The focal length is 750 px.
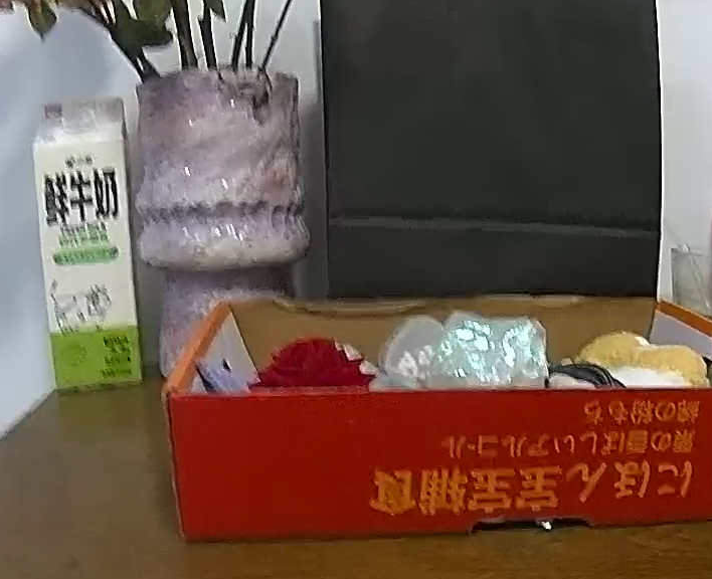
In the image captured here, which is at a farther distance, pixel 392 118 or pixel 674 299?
pixel 674 299

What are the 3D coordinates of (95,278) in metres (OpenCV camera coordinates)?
(-0.205, -0.013, 0.573)

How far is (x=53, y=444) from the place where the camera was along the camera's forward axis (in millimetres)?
456

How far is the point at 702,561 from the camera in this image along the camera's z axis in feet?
0.99

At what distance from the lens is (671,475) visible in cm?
33.0

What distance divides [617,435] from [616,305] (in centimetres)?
24.6

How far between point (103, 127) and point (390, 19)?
0.24 meters

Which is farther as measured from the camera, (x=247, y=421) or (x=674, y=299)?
(x=674, y=299)

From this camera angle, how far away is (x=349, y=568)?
0.992ft

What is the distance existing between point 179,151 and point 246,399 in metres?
0.28

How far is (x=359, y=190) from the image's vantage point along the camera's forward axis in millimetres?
555

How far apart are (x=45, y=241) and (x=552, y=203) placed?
1.285 ft

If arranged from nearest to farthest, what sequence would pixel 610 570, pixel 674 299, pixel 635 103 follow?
pixel 610 570, pixel 635 103, pixel 674 299

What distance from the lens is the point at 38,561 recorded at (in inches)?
12.05

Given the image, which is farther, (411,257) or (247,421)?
(411,257)

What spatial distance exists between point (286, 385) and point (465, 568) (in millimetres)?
125

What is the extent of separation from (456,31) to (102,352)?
375mm

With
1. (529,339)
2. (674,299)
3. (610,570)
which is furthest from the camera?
(674,299)

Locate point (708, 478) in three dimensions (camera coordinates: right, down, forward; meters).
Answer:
(0.175, 0.085, 0.332)

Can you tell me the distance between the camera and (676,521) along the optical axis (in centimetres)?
33.8

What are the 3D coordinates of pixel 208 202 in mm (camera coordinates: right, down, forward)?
(-105, -65, 534)

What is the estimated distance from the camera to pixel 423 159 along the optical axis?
21.89 inches

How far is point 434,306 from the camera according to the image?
0.55 m
